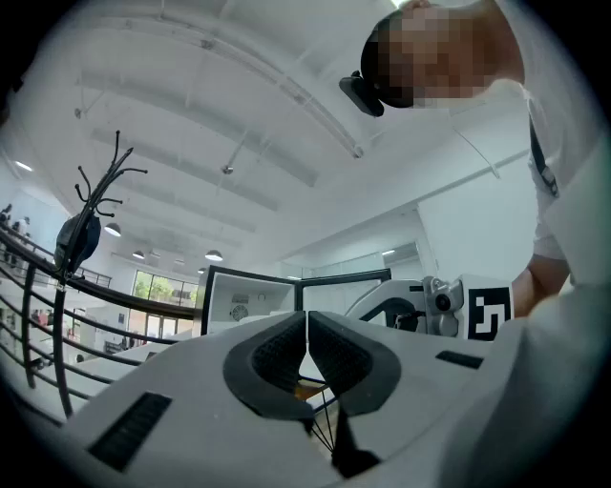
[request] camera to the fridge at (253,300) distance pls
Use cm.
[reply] 78.7 cm
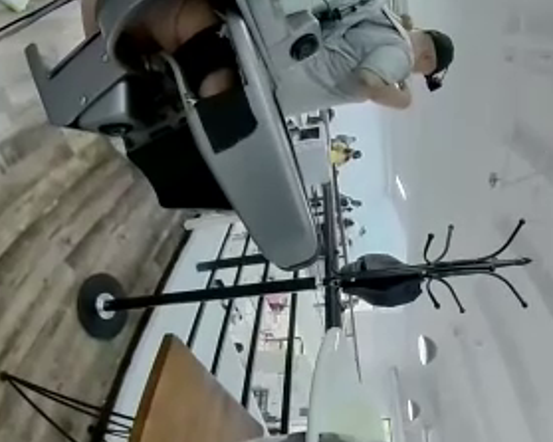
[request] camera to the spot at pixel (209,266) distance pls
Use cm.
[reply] 220.0 cm
